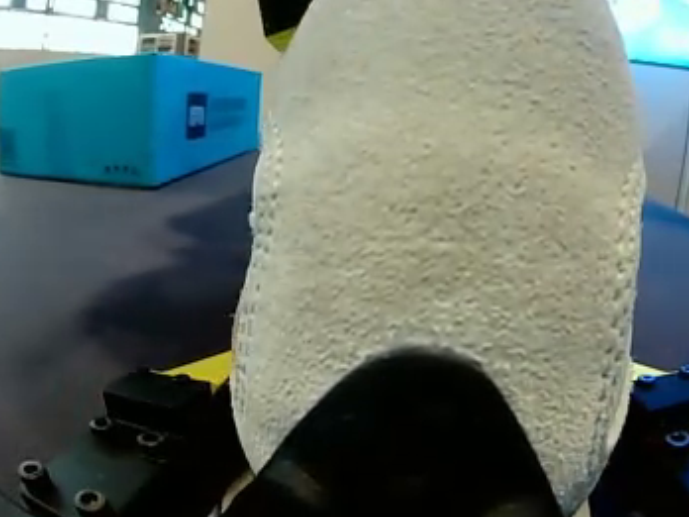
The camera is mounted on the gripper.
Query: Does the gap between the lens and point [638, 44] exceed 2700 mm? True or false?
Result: false
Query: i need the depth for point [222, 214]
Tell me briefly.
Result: The z-distance from the camera to point [222, 214] is 344 mm.
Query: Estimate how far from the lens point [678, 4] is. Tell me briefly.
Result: The distance from the camera to point [678, 4] is 1112 mm.
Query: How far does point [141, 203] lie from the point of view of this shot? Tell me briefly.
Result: Looking through the camera, point [141, 203] is about 363 mm away.
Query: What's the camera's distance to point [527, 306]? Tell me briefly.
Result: Seen from the camera, point [527, 306] lies at a depth of 48 mm.
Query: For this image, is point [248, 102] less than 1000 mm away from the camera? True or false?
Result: true
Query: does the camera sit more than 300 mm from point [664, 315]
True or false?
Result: false
